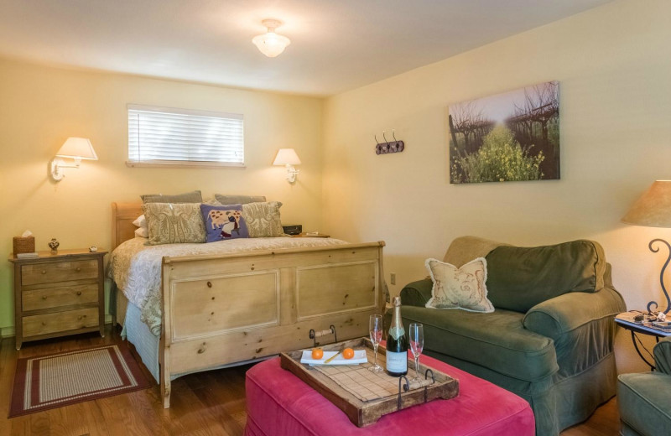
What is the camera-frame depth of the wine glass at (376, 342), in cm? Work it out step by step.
Edge pixels: (376, 314), (375, 371)
True span across the view ≈ 24.1 cm
Span in the image = √((376 - 375)² + (371 - 314)²) = 57 px
Focal length ≈ 450 px
Depth = focal length × true span / span in the image = 450 × 24.1 / 57 = 190.3 cm
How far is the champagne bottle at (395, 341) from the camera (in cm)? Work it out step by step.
Edge pixels: (397, 296), (397, 376)
True span across the view ≈ 31.4 cm
Span in the image = 376 - 296 = 80 px
Depth = focal length × true span / span in the image = 450 × 31.4 / 80 = 176.6 cm
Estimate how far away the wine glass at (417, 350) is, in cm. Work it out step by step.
Edge pixels: (416, 322), (417, 378)
True span across the view ≈ 21.7 cm
Span in the image = √((417 - 416)² + (378 - 322)²) = 56 px
Depth = focal length × true span / span in the image = 450 × 21.7 / 56 = 174.4 cm
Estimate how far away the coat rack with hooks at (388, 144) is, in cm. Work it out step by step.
Edge pixels: (375, 145), (405, 145)
True span across the view ≈ 29.2 cm
Span in the image = 405 - 375 = 30 px
Depth = focal length × true span / span in the image = 450 × 29.2 / 30 = 438.0 cm
